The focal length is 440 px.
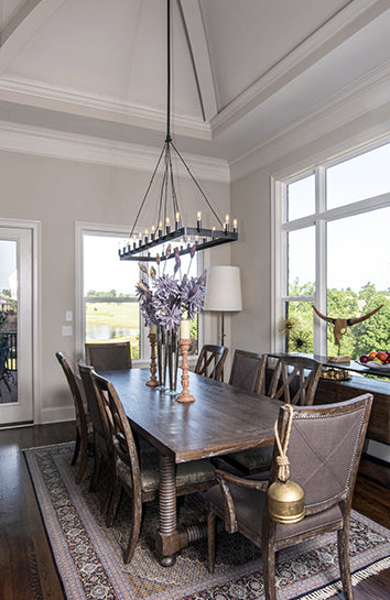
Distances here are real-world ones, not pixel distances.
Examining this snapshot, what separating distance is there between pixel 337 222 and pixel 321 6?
175 cm

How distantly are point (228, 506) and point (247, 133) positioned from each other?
14.3 ft

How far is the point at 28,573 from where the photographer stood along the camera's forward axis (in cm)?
214

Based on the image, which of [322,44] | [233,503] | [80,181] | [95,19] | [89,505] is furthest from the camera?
[80,181]

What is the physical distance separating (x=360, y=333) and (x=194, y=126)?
10.0 ft

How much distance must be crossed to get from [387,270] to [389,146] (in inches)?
41.8

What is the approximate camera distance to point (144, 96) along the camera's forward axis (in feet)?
16.4

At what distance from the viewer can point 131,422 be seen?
2.40 m

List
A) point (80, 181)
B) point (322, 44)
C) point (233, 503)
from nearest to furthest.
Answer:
point (233, 503), point (322, 44), point (80, 181)

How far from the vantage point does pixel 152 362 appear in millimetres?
3476

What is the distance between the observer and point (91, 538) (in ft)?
8.02

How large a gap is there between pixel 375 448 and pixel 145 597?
8.31ft

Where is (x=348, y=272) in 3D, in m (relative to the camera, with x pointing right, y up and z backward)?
(1.48, 0.26, -4.16)

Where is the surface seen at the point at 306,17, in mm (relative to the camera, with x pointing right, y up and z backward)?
(896, 2226, -3657)

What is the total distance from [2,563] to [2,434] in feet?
8.66

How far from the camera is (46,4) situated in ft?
12.6

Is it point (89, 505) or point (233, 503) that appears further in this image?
point (89, 505)

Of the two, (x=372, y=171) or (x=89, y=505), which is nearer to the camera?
(x=89, y=505)

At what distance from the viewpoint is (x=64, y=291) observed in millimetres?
5251

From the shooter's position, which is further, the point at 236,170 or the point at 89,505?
the point at 236,170

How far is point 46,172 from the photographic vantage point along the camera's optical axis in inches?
207

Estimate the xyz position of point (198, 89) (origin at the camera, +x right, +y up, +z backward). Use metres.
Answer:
(0.06, 2.27, -5.02)

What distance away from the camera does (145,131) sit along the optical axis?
5187 mm
